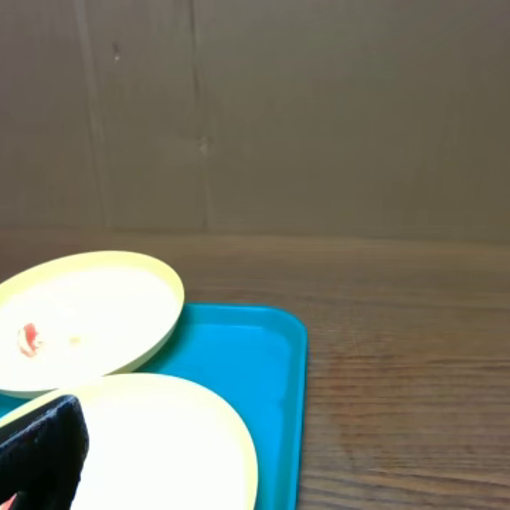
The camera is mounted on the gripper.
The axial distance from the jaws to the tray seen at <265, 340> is 27.3 cm.
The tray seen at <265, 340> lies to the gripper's left.
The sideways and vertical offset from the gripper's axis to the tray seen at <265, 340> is 3.6 cm to the left and 17.3 cm down.
